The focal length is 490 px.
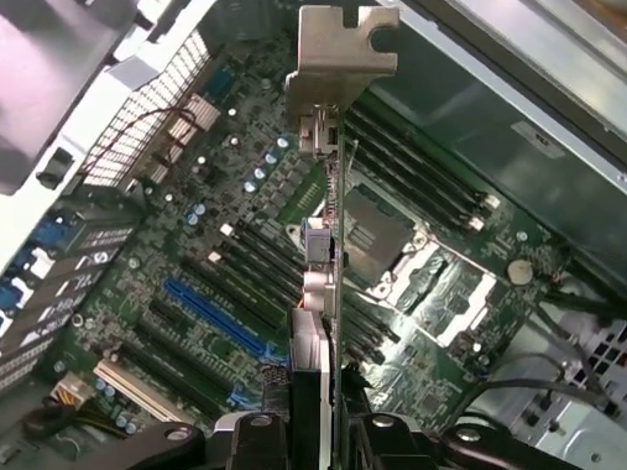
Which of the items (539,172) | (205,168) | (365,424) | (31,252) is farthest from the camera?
(205,168)

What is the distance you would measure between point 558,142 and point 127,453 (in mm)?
223

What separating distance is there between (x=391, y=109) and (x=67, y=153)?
0.785 feet

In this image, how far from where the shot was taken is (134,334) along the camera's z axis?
0.369m

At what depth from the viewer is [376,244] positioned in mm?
374

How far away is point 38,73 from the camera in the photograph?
14.55 inches

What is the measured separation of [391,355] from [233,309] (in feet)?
0.416

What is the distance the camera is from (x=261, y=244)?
369mm

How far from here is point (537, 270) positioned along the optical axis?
0.384 meters

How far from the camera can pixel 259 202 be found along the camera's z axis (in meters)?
0.369

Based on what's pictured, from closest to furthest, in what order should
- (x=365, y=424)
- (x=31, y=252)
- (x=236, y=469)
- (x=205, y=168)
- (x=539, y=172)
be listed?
(x=236, y=469) < (x=365, y=424) < (x=31, y=252) < (x=539, y=172) < (x=205, y=168)

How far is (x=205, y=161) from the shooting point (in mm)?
364

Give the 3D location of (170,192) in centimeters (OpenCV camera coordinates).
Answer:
(-10.9, -3.2, 36.4)

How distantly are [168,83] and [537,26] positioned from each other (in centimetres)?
29.9

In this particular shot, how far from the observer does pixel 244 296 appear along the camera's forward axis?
37.1 cm

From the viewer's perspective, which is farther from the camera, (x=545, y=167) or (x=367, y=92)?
(x=367, y=92)

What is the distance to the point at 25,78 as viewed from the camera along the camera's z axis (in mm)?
369

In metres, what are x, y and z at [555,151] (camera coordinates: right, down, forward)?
(0.120, -0.041, 0.245)

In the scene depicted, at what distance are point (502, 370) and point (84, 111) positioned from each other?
0.346m

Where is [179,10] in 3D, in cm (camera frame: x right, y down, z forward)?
(-6.5, -10.9, 23.1)

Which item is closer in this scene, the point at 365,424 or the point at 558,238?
the point at 365,424

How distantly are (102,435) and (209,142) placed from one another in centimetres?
23.6

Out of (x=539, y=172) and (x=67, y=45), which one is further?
(x=67, y=45)
